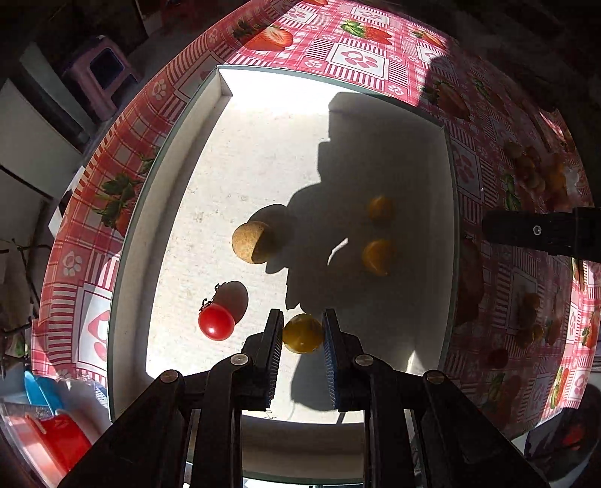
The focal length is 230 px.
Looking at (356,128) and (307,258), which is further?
(356,128)

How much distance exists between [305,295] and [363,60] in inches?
11.20

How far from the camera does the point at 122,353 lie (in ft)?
0.36

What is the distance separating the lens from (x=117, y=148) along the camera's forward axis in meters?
0.11

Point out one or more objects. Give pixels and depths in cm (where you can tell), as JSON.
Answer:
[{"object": "purple stool", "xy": [101, 71]}, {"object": "red tomato", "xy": [216, 327], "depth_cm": 12.4}, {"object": "yellow cherry tomato", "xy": [302, 333], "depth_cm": 11.7}, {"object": "white tray", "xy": [124, 263], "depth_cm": 11.0}, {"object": "tan round fruit", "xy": [249, 241], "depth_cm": 12.9}]

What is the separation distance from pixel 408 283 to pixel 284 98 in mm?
186

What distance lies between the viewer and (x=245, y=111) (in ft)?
0.55

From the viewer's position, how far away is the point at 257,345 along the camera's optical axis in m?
0.10

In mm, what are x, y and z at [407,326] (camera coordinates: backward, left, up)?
(-150, -76, -50)

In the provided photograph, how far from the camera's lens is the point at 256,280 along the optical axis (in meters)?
0.14

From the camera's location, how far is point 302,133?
0.554ft

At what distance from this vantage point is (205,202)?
15.1 centimetres

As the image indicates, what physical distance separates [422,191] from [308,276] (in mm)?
119

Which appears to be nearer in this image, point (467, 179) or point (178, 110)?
point (178, 110)

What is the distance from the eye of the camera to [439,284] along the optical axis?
0.466 ft

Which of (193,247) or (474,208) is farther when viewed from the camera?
(474,208)

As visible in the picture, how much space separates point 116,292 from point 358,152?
0.20 meters

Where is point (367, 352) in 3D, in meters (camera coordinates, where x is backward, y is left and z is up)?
(-0.144, -0.044, -0.066)
